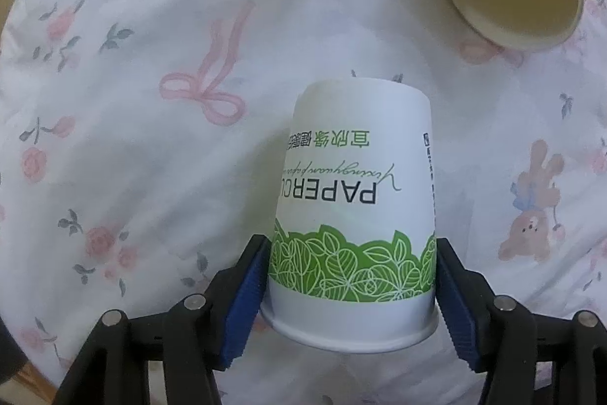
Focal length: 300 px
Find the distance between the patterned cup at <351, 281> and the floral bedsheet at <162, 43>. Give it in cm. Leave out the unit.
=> 14.0
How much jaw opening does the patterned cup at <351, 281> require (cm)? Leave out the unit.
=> 5.1
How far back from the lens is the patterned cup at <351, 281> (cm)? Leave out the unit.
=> 8.0
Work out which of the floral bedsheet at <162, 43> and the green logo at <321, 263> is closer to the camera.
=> green logo
